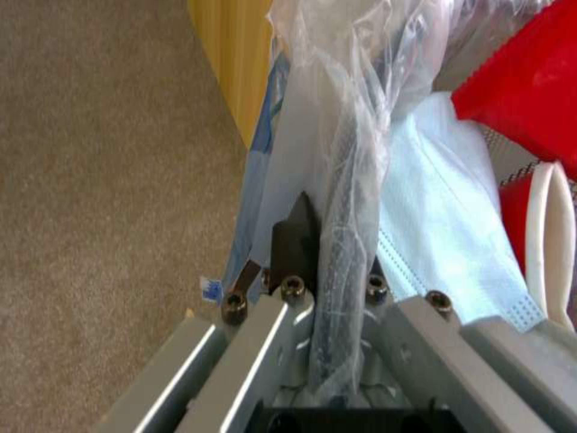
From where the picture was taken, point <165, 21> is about 0.618 m away.
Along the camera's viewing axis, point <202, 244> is 0.461 m out.
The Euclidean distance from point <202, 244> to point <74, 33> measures 0.416 m.
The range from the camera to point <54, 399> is 0.355 m.
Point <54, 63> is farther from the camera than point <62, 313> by 0.136 m.
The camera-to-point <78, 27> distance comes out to 0.564 m.
